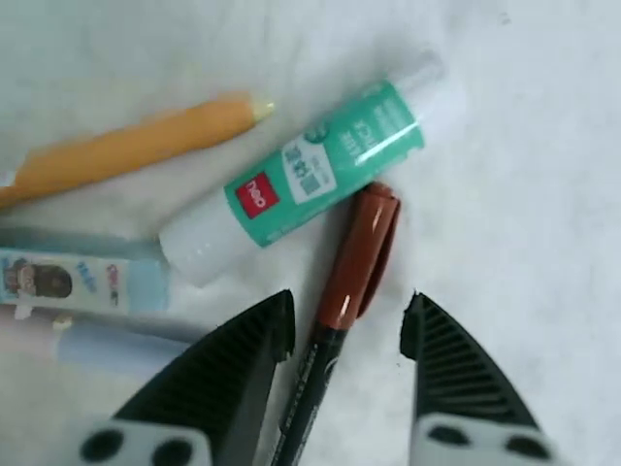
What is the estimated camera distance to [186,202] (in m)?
0.17

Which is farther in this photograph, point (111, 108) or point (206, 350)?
point (111, 108)

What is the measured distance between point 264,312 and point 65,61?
11.5 cm

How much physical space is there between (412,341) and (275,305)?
1.57 inches

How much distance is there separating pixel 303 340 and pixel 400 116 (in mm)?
98

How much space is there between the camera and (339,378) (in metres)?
0.19

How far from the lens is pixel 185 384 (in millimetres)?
96

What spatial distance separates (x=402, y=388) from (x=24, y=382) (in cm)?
15.9

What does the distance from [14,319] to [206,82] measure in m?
0.12

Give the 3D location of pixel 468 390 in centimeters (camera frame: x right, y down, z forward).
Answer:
(3.0, 3.2, 8.9)

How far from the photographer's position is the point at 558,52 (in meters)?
0.15

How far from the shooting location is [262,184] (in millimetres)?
148

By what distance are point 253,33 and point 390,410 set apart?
6.26 inches

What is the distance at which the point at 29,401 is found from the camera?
0.19 meters

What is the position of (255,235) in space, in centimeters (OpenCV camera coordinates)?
(-2.3, 0.1, 15.3)

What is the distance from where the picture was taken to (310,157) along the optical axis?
14.4 centimetres

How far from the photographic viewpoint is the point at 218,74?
0.510ft

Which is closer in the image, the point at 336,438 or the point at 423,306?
the point at 423,306

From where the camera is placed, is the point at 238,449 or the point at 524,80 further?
the point at 524,80

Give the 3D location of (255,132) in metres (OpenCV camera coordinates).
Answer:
(-0.024, -0.037, 0.161)

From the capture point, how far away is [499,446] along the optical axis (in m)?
0.07
